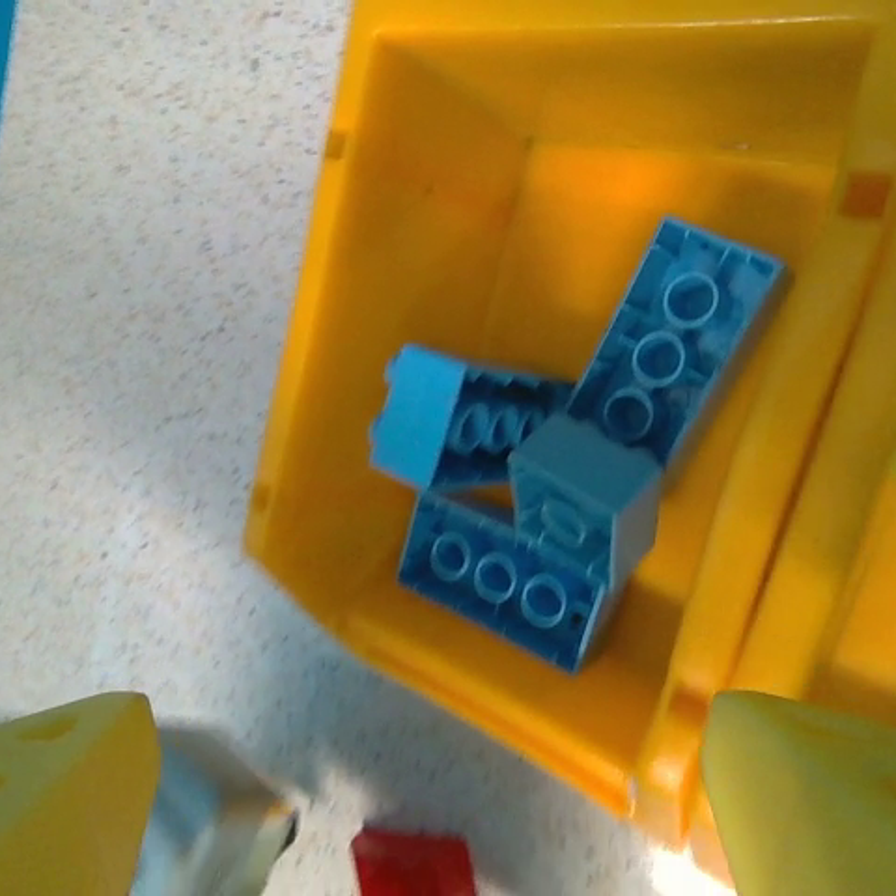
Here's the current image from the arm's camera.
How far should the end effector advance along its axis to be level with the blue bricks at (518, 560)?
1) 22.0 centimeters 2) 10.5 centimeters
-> 2
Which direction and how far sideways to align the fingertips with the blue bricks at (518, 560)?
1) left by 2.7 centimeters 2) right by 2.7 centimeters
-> 2
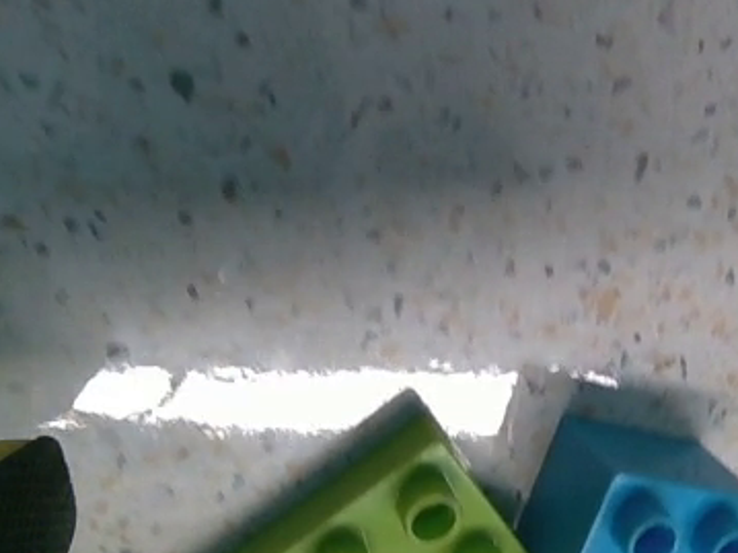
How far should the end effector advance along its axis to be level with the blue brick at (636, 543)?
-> 2.1 centimeters
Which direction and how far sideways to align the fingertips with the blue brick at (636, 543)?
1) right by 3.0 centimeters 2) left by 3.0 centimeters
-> 1
